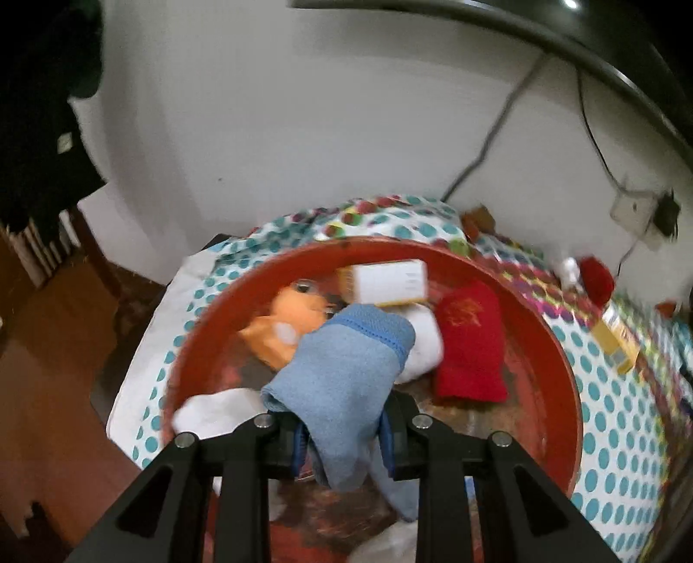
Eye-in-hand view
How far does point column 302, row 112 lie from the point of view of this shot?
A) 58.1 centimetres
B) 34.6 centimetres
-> B
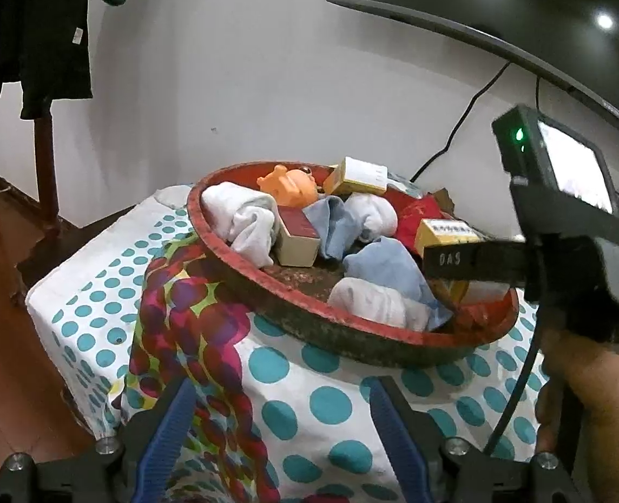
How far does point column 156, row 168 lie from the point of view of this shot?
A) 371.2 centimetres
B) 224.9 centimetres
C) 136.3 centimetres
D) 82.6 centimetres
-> D
